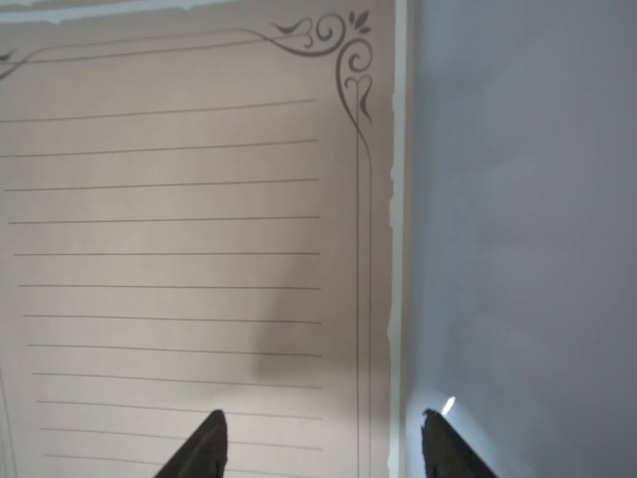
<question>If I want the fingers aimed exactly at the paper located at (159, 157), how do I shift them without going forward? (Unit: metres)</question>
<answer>0.06 to the left; 0.07 up</answer>
